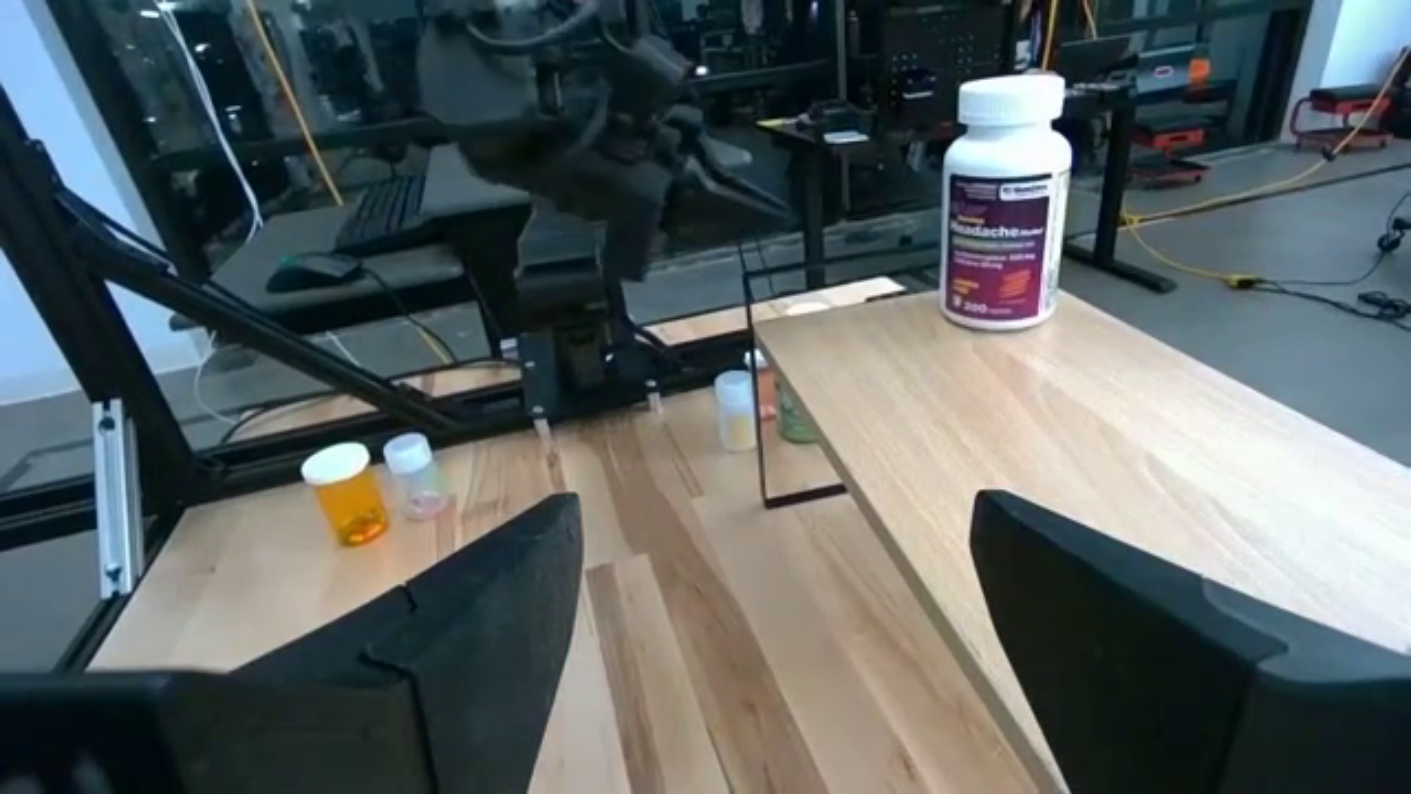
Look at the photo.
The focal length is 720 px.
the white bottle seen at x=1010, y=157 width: 6.2 centimeters.
